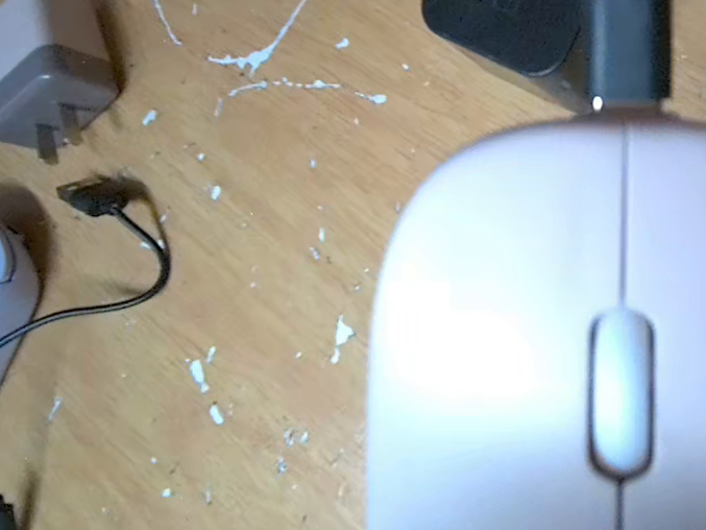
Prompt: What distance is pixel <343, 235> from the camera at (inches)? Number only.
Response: 9

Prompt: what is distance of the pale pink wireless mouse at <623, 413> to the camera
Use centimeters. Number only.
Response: 7

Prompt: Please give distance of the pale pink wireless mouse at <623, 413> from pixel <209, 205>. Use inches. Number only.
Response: 9

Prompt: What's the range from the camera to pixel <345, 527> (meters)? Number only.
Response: 0.23

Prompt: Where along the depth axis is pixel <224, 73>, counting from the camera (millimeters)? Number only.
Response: 278

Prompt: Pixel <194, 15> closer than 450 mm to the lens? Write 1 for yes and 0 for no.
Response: 1

